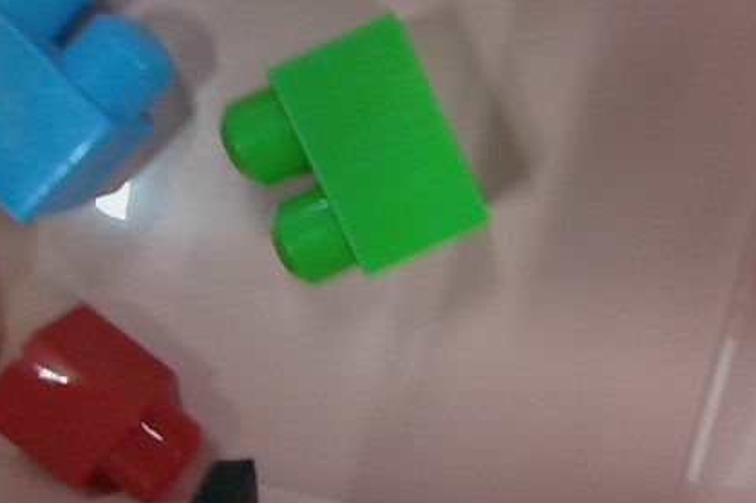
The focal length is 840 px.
Imagine wiping the image blank with a sideways stroke beginning at the left border. Does the red block seen at (x=84, y=400) vanish ahead of the centre point?
yes

Would nudging the camera leftward bring the red block seen at (x=84, y=400) closer to the middle of the view?
yes

